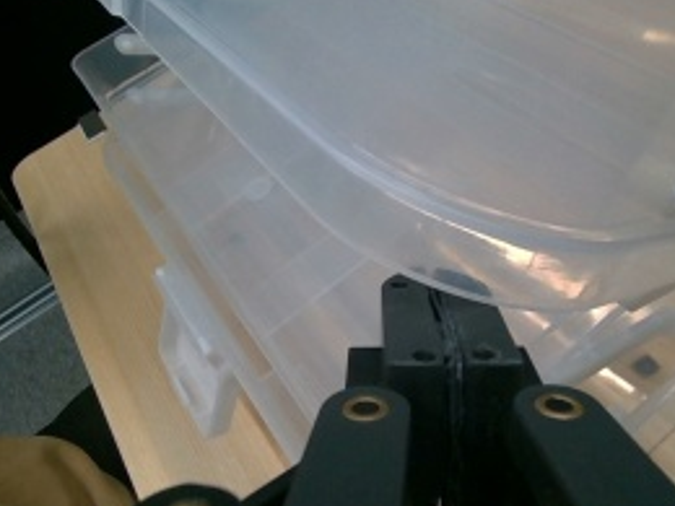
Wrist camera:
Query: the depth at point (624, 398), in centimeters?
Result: 25.5 cm
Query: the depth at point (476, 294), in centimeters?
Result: 11.0 cm
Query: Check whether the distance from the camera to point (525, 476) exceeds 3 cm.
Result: yes
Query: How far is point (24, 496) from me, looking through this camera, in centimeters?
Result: 32.7 cm
